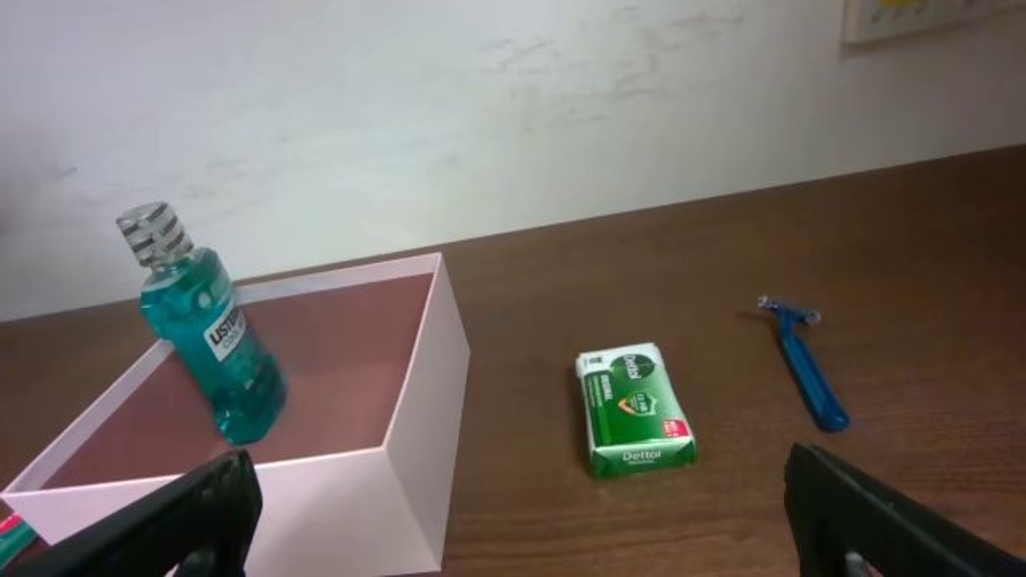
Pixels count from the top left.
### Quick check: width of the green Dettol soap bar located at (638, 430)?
5.3 cm

